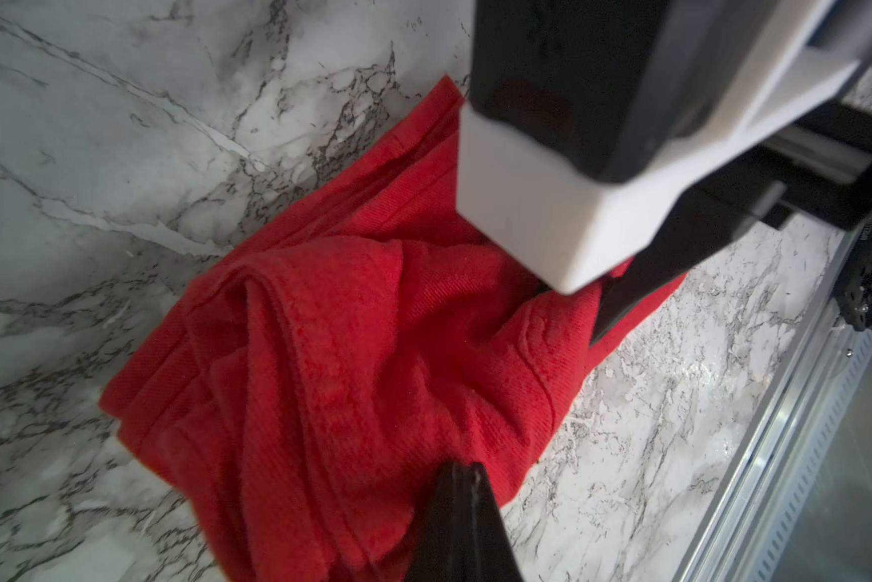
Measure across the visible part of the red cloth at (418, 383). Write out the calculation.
Actual span ≈ 14.6 cm
Opposite edges: (282, 214), (511, 498)
Apparent span = √((511 - 282)² + (498 - 214)²) = 365 px
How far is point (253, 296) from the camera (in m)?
0.100
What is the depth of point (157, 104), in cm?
14.6
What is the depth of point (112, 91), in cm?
14.0
